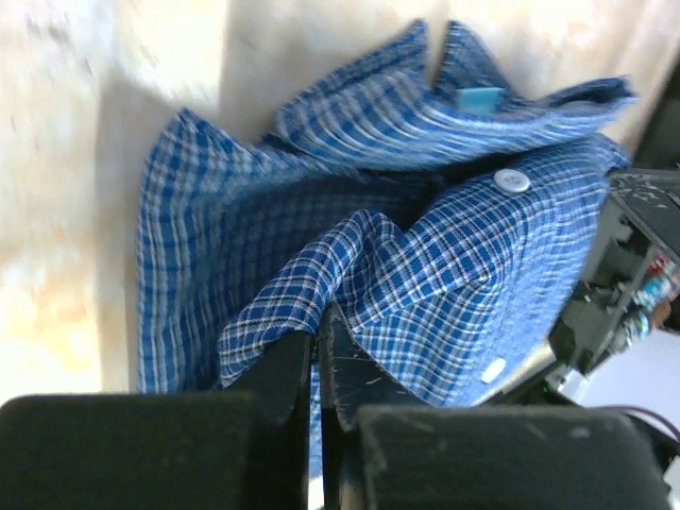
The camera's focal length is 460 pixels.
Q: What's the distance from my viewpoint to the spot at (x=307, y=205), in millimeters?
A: about 169 mm
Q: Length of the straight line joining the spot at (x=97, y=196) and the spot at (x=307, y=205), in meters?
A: about 0.070 m
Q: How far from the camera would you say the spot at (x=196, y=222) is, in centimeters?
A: about 14.4 cm
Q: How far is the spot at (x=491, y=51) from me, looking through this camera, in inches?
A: about 9.0 in
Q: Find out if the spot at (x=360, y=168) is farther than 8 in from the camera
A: no
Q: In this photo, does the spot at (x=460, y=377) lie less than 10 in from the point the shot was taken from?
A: yes
